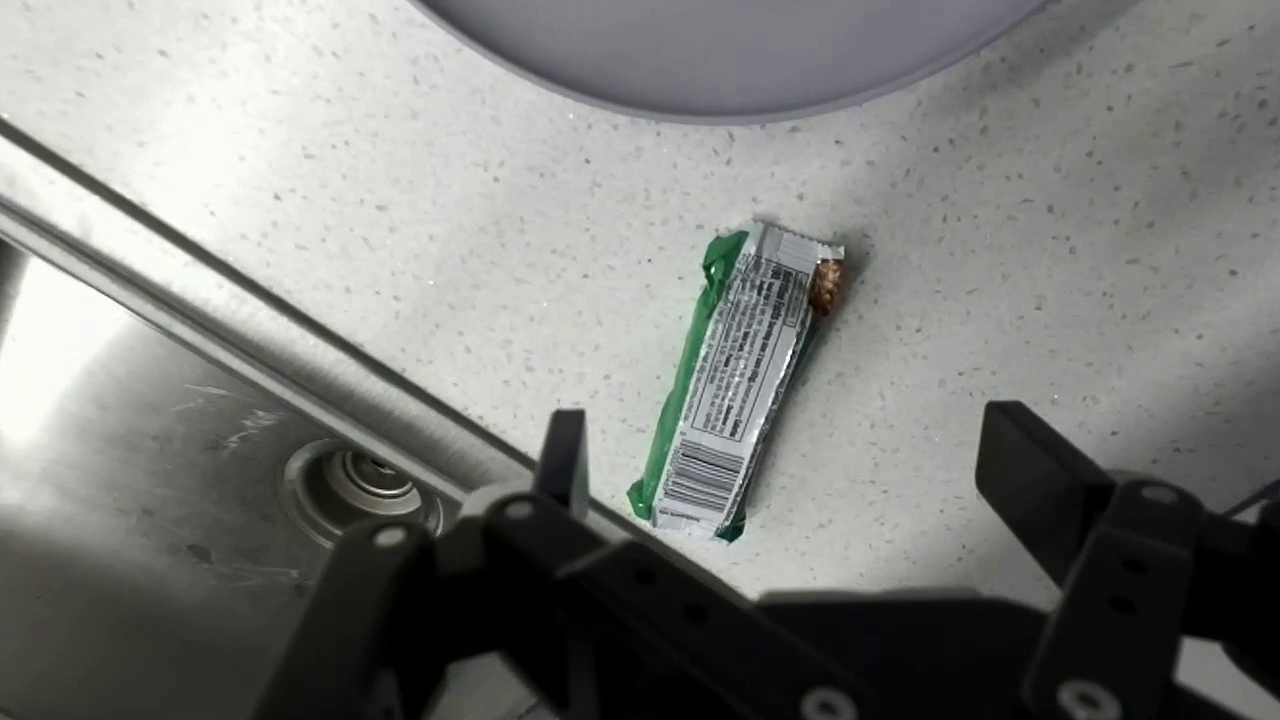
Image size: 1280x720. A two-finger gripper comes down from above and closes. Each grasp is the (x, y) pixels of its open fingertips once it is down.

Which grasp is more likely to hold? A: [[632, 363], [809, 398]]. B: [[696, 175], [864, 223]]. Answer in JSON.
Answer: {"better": "A", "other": "slips"}

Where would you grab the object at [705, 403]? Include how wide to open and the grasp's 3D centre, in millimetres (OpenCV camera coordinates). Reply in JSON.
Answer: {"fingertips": [[645, 369], [793, 402]], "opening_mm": 59, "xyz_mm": [28, 13, 282]}

